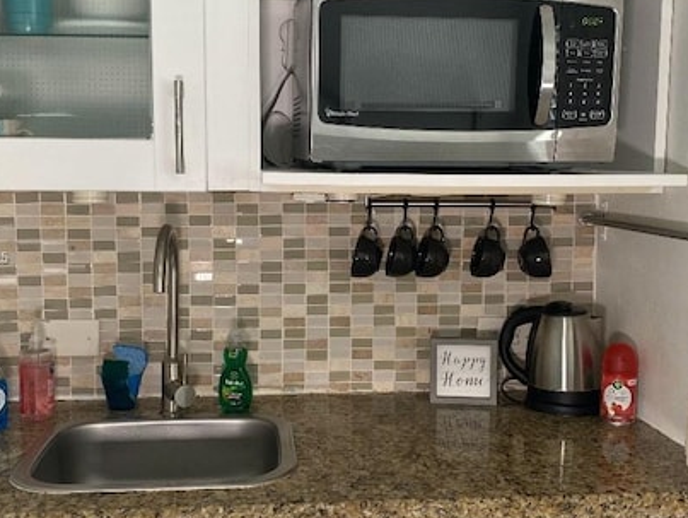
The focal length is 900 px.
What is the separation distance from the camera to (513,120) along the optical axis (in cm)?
159

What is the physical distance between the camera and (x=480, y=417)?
1901mm

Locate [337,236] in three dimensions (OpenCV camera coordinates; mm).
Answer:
(-15, -49, 2006)

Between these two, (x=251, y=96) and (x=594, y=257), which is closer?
(x=251, y=96)

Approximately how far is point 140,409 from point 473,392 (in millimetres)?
722

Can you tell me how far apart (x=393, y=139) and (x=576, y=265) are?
71 centimetres

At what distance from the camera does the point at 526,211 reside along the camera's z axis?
2.06 meters

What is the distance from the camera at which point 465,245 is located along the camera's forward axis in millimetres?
2045

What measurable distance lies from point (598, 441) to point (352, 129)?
30.2 inches

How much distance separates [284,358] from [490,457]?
567 mm

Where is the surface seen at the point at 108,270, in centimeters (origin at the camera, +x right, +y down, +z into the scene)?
(-51, 3, 197)

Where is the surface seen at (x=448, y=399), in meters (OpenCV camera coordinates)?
(0.23, 0.31, 1.99)

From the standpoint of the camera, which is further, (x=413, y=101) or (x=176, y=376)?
(x=176, y=376)

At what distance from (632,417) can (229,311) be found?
0.88m

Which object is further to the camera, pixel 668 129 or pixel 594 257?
pixel 594 257

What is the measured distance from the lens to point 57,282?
196 centimetres

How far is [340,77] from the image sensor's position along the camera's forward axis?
5.12ft

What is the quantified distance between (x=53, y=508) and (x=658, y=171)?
122cm

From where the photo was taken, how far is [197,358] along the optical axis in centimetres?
200

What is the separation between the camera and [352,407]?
1958 millimetres

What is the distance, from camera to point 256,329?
6.60 ft
